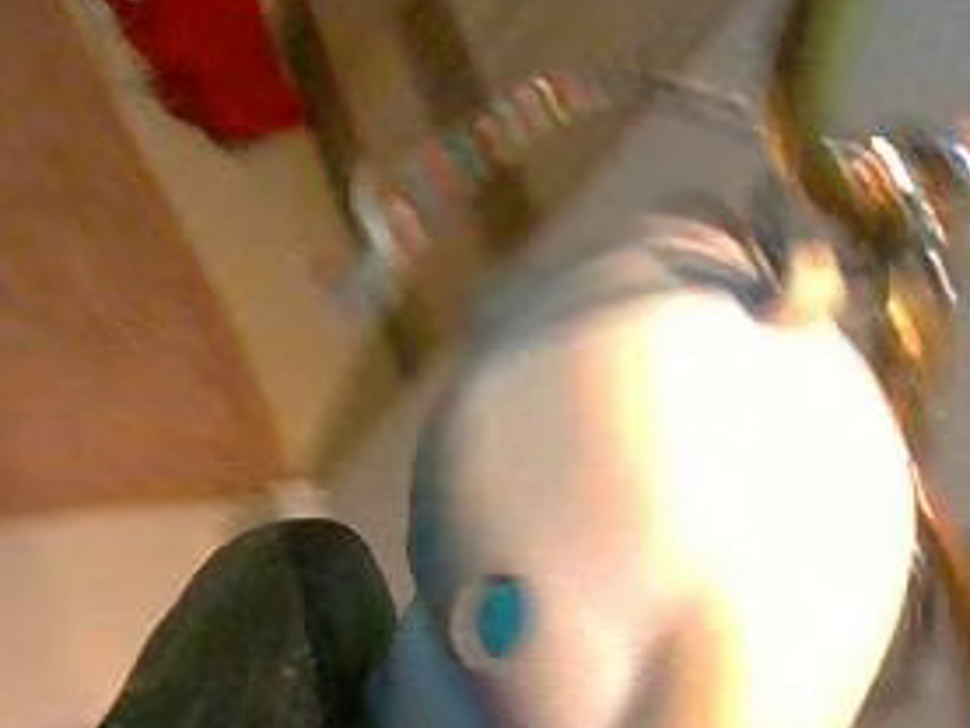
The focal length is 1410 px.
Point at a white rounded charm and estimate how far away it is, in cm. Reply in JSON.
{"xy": [660, 607], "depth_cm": 7.8}
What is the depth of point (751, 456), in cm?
8.0
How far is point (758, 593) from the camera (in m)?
0.078
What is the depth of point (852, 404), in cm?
8.5
